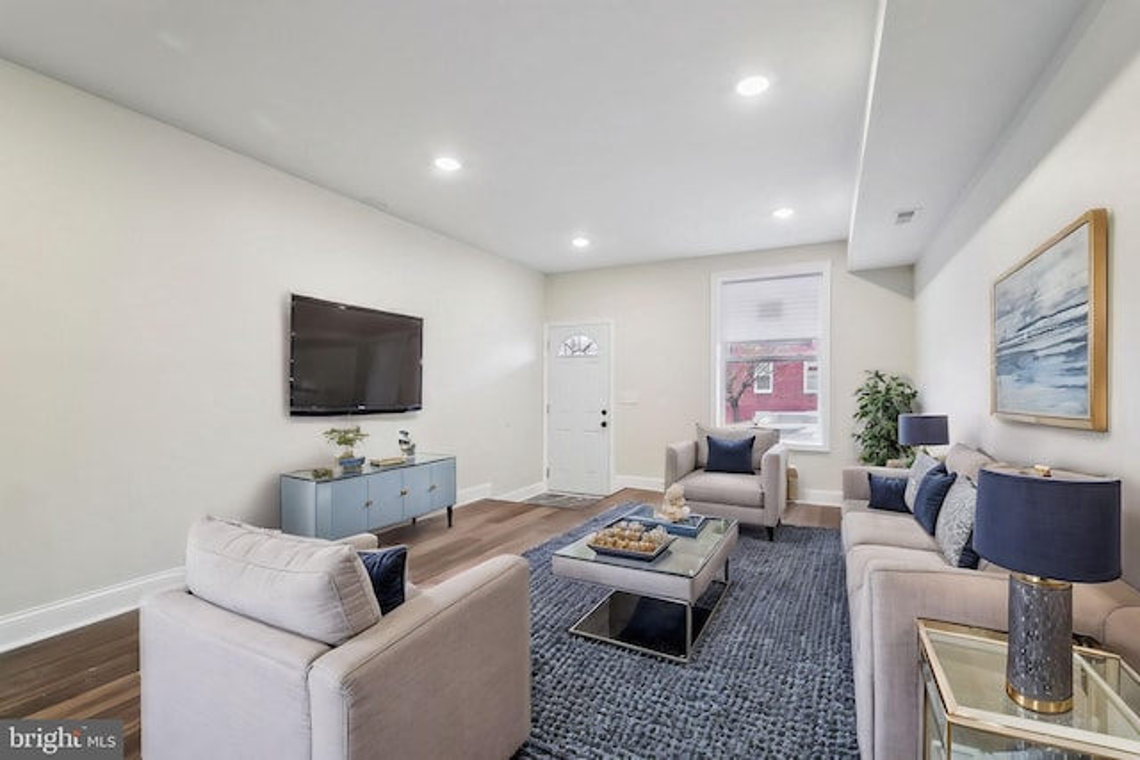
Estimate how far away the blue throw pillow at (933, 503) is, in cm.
265.8
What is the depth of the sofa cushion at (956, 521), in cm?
215.5
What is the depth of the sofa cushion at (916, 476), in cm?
310.7
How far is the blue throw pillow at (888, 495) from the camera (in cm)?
331.8
